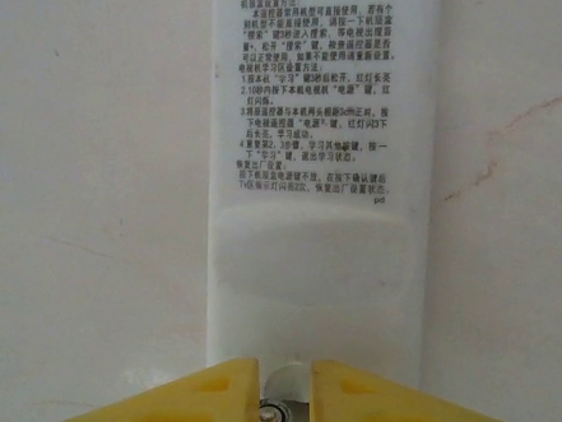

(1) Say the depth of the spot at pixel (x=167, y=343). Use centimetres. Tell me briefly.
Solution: Close to 13.4 centimeters.
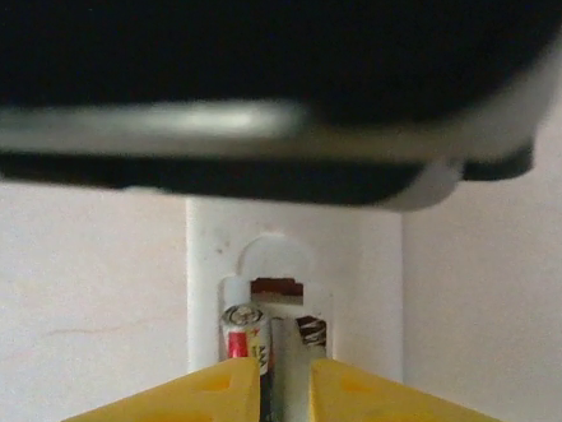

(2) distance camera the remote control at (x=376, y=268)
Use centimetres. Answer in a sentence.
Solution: Its depth is about 10.2 centimeters.
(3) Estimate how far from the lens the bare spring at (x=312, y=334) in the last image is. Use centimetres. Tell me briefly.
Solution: 10.4 centimeters from the camera.
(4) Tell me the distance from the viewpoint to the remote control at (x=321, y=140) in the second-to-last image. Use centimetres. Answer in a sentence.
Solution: I'd estimate 10.2 centimeters.
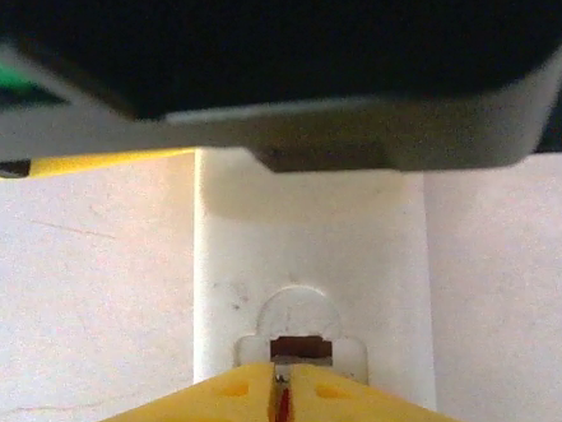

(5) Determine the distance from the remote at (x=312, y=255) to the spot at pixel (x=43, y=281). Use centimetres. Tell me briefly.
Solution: About 7.6 centimeters apart.
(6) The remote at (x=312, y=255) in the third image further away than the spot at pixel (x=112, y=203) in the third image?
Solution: No
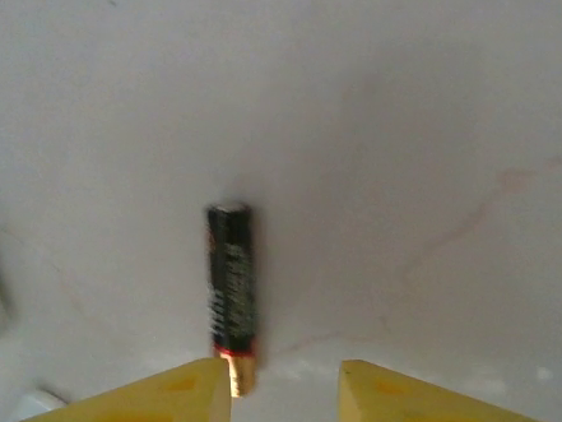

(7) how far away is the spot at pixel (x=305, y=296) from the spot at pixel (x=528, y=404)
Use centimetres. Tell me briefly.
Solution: Around 5.2 centimeters.
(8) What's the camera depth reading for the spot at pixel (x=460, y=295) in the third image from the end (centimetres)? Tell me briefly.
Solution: About 11.1 centimeters.
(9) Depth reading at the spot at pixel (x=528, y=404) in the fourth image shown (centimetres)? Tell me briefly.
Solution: Roughly 10.6 centimeters.
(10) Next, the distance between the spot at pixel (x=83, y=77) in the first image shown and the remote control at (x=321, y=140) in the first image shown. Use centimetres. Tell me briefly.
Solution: Close to 7.1 centimeters.
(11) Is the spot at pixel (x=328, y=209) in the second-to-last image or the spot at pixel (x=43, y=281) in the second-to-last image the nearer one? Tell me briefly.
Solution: the spot at pixel (x=328, y=209) in the second-to-last image
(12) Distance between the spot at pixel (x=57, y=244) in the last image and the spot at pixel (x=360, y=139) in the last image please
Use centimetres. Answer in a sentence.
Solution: My estimate is 7.8 centimeters.
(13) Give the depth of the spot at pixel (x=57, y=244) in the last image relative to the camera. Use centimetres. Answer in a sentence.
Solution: The depth is 12.4 centimeters.
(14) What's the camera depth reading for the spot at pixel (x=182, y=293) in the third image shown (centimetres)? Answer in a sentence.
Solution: It's roughly 12.0 centimeters from the lens.
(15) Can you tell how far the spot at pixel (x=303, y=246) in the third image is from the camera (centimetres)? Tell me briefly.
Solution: Roughly 9.7 centimeters.
